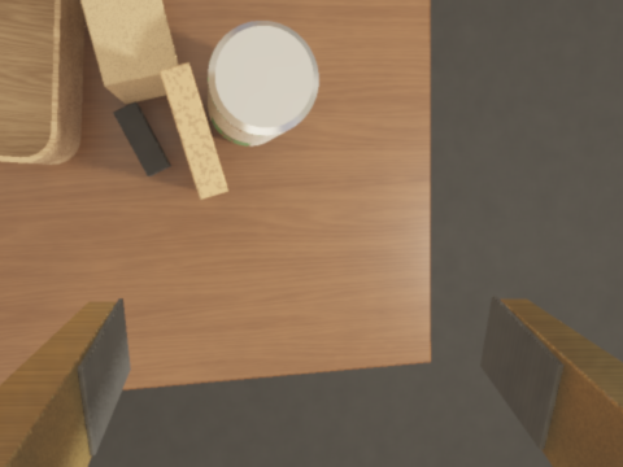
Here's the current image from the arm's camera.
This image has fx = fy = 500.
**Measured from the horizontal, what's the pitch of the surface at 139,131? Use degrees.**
0

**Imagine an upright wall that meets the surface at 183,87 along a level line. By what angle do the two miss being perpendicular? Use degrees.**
0

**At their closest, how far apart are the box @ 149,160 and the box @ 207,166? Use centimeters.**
1.7

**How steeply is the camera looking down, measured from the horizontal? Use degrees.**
76

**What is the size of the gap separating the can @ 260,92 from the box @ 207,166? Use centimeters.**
0.7

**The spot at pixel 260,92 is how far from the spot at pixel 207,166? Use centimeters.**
5.4

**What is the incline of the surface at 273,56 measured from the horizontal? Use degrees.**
0

